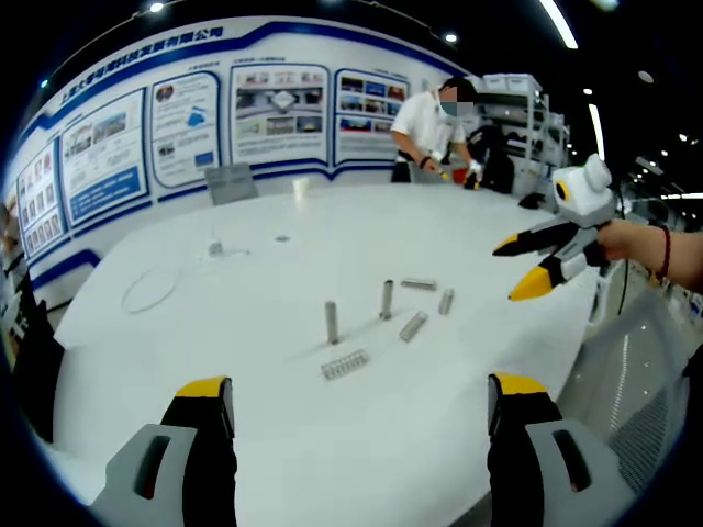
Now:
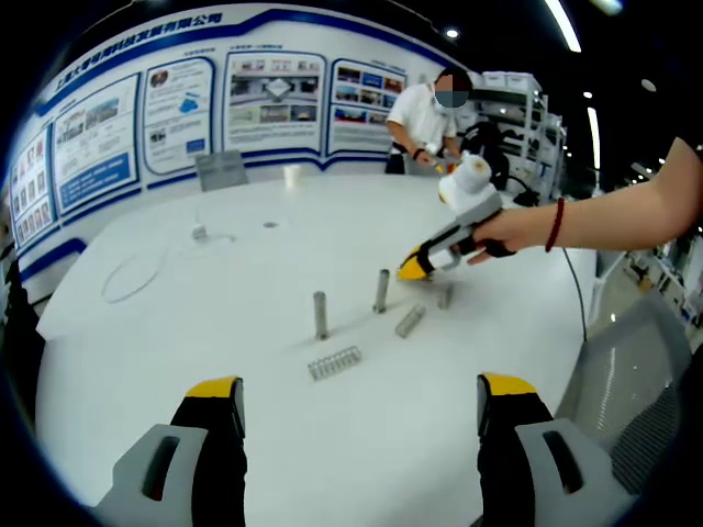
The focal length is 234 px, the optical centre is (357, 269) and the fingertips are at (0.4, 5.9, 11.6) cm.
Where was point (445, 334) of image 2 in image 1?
[447, 337]
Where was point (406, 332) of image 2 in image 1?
[410, 336]
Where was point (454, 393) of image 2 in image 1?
[455, 391]
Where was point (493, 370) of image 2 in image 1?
[502, 370]
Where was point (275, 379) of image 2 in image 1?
[290, 380]
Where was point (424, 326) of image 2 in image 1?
[426, 330]
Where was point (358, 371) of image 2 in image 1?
[366, 372]
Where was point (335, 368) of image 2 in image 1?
[345, 370]
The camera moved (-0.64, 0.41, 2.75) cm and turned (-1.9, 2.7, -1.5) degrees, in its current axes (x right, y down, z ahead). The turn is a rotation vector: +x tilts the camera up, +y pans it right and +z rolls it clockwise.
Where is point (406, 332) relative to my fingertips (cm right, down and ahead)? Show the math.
In image 1: (410, 336)
Lens distortion: small
Without the rotation = (410, 336) rotated by (1.9, -2.7, 1.5) degrees = (396, 328)
Shift in x = 396 - 406 = -10 px
Pixels from centre = 396 - 357 = 39 px
Depth = (focal length × move right - pixels from centre × move ahead) / shift = (234 × (-0.64) - 39 × 2.75) / (-10) = (-149.76 - 107.25) / (-10) = -257.01 / (-10) = 25.7 cm
Right of the camera ≈ 5.7 cm
Down from the camera ≈ 7.2 cm
From the fingertips = (right, down, depth) - fingertips = (5.7, 7.2, 25.7) - (0.4, 5.9, 11.6) = (5.3, 1.3, 14.1) cm
Between the fingers? no
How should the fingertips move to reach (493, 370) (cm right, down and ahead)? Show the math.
In image 1: (502, 370)
Lens distortion: too large to triangulate
Depth by eye ≈ 21.0 cm
Right of the camera ≈ 15.2 cm
Down from the camera ≈ 11.2 cm
From the fingertips = (right, down, depth) - fingertips = (15.2, 11.2, 21.0) - (0.4, 5.9, 11.6) = (14.8, 5.3, 9.4) cm
Between the fingers? no
